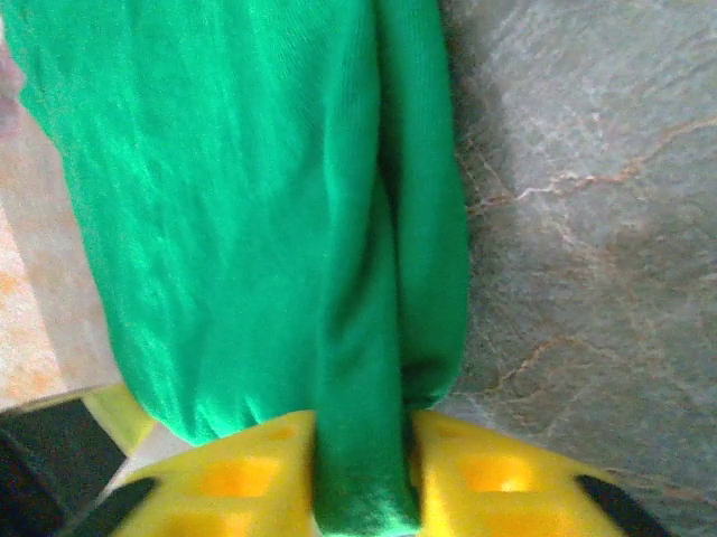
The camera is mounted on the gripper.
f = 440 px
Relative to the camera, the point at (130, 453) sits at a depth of 20.2 cm.
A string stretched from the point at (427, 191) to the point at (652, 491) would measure 6.4 cm.
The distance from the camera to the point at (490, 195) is 8.0 cm.
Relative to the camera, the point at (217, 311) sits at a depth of 13.8 cm.
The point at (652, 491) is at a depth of 7.4 cm.
